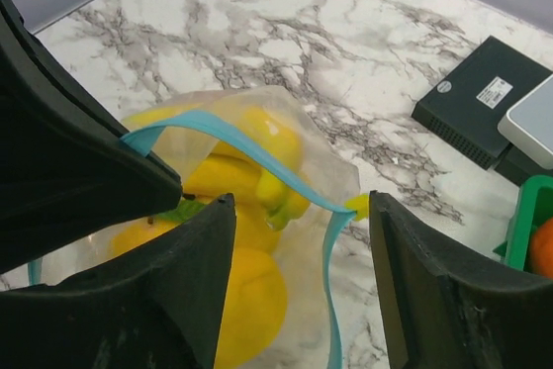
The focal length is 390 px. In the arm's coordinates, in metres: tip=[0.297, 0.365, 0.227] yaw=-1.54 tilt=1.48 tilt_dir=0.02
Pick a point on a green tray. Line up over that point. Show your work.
Green tray: pixel (546, 198)
Where the gripper would land: (303, 321)
Offset right in the picture ≈ 0.209 m
Offset up in the picture ≈ 0.088 m
Picture right, in the arm's axes = (cos(yaw), sin(yaw)) = (cos(-1.54), sin(-1.54)) = (0.031, -1.000)
Picture up, in the arm's axes = (-sin(yaw), cos(yaw)) = (1.000, 0.031)
Move = offset right × picture right + offset up × picture up = 0.209 × (0.031, -1.000) + 0.088 × (1.000, 0.031) = (0.094, -0.206) m
Target = tip + move = (0.297, 0.365) + (0.094, -0.206) = (0.391, 0.159) m
Length of the move = √(0.094² + (-0.206)²) = 0.226 m
Lined up to begin with (within 0.02 m)? 0.226 ≥ 0.02, so no
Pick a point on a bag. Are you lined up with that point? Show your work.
Bag: pixel (247, 143)
Where the gripper would land: (303, 321)
Offset right in the picture ≈ -0.024 m
Offset up in the picture ≈ 0.026 m
Picture right, in the arm's axes = (cos(yaw), sin(yaw)) = (cos(-1.54), sin(-1.54)) = (0.031, -1.000)
Picture up, in the arm's axes = (-sin(yaw), cos(yaw)) = (1.000, 0.031)
Move = offset right × picture right + offset up × picture up = -0.024 × (0.031, -1.000) + 0.026 × (1.000, 0.031) = (0.025, 0.025) m
Target = tip + move = (0.297, 0.365) + (0.025, 0.025) = (0.322, 0.390) m
Length of the move = √(0.025² + 0.025²) = 0.035 m
Lined up (within 0.02 m)? 0.035 ≥ 0.02, so no
